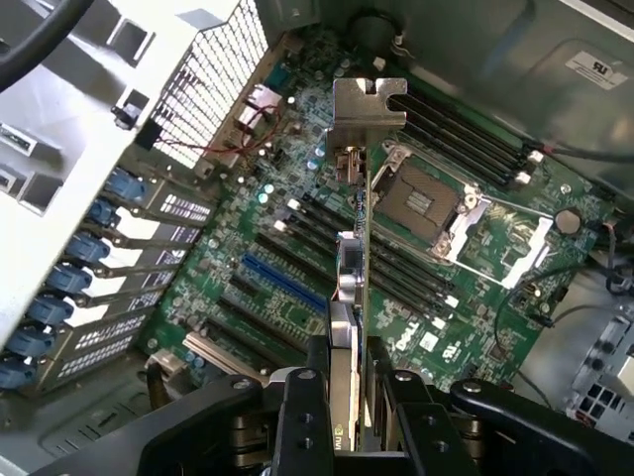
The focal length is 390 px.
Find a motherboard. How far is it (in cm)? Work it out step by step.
Location: (478, 213)
Endpoints: (221, 181), (528, 351)
Size in the image = sqrt((528 - 221)^2 + (351 - 181)^2) = 351 px
Real size ≈ 29.2 cm
Depth = focal length * real size / size in the image = 390 * 29.2 / 351 = 32.4 cm
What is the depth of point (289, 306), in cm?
32.8
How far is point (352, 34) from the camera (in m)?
0.32
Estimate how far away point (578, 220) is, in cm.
31.4
